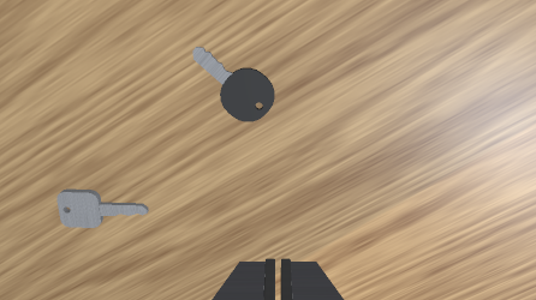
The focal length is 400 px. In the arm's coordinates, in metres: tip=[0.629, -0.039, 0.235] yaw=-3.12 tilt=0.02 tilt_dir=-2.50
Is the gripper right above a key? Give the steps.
Key: pixel (239, 88)
Going straight down, the gripper lands at: (272, 100)
Error right in the picture: about -0.017 m
Error up in the picture: about 0.006 m
Picture right, in the arm's axes = (cos(yaw), sin(yaw)) = (cos(-3.12), sin(-3.12)) = (-1.000, -0.022)
Picture up, in the arm's axes = (-sin(yaw), cos(yaw)) = (0.022, -1.000)
Move = error right * picture right + error up * picture up = -0.017 * (-1.000, -0.022) + 0.006 * (0.022, -1.000) = (0.017, -0.006) m
New position = tip + move = (0.629, -0.039) + (0.017, -0.006) = (0.646, -0.045) m
Distance to move = sqrt(0.017^2 + (-0.006)^2) = 0.018 m
Lined up (within 0.02 m)? 0.018 < 0.02, so yes
